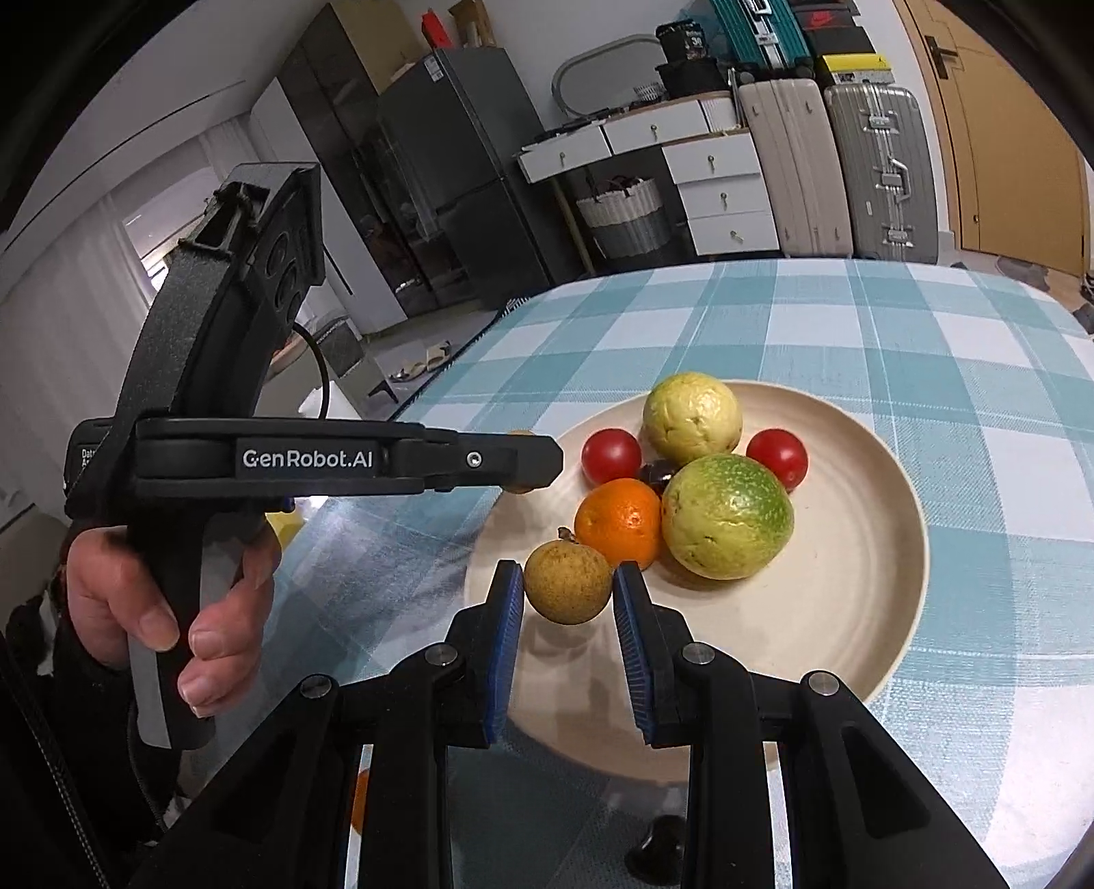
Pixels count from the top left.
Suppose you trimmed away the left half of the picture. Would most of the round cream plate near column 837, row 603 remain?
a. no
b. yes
b
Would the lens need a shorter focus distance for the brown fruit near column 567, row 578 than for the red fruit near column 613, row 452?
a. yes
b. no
a
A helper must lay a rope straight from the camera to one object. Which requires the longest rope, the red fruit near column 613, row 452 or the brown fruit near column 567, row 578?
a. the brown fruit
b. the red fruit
b
